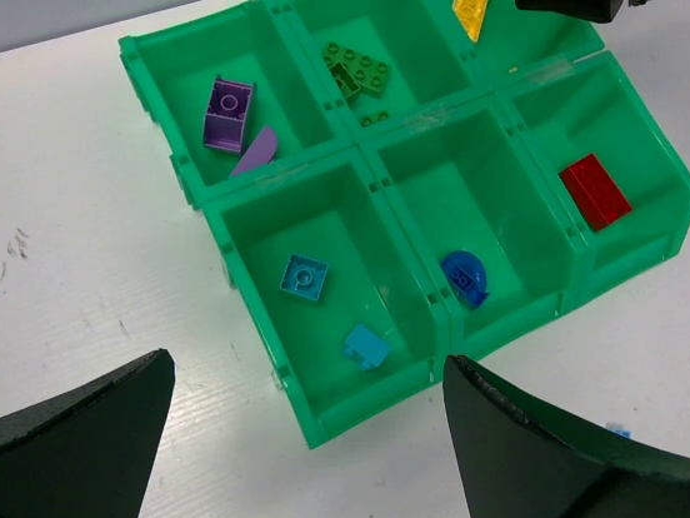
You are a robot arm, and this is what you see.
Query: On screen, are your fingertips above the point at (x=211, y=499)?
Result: yes
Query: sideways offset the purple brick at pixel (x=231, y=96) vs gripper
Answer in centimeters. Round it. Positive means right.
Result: -7
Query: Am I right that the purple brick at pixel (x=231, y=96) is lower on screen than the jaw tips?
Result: no
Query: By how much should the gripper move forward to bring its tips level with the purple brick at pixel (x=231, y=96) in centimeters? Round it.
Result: 29
